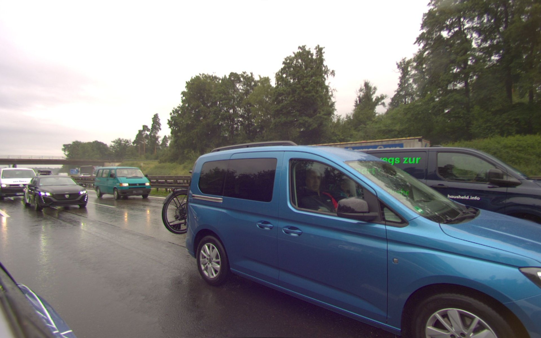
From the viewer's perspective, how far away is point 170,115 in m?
79.5

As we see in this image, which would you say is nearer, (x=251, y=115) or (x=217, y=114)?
(x=251, y=115)

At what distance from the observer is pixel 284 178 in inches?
131

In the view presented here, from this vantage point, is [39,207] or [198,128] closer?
[39,207]

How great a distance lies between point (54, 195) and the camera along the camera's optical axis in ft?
38.1

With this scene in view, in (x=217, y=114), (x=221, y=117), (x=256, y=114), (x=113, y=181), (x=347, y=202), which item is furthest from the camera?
(x=217, y=114)

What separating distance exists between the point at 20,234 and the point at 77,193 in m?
5.77

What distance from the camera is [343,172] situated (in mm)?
2622

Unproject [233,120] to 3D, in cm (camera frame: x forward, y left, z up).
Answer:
(7379, 860, 1219)

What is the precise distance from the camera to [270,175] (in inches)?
127

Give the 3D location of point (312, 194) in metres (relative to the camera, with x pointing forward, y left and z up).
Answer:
(3.67, -0.60, -0.34)

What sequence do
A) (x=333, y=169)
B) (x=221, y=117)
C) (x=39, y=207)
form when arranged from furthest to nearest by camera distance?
(x=221, y=117), (x=39, y=207), (x=333, y=169)

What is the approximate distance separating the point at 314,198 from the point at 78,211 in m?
11.8

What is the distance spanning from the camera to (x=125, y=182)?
16.3 meters

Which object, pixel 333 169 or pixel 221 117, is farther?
pixel 221 117

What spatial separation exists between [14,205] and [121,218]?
21.4 ft

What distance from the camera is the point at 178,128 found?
79.1 m

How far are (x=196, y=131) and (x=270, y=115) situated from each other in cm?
2035

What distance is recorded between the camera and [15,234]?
22.8ft

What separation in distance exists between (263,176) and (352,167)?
3.20ft

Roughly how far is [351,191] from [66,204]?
13.1m

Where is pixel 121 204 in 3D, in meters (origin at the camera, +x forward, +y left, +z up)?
(16.22, 8.33, -2.02)

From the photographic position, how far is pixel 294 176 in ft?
10.8
